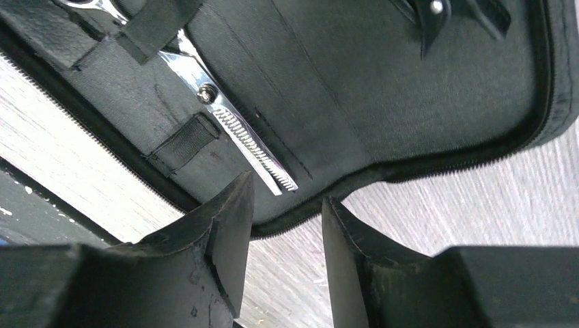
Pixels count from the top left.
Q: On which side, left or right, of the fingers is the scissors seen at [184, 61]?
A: left
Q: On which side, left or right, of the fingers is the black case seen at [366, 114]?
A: right
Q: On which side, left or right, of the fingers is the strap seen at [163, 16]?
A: left
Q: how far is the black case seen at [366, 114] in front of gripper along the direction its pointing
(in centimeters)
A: ~3.1 centimeters
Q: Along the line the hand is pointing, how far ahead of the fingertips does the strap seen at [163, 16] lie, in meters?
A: ~0.041 meters
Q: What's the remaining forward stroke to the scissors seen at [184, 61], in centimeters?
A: ~3.7 centimeters
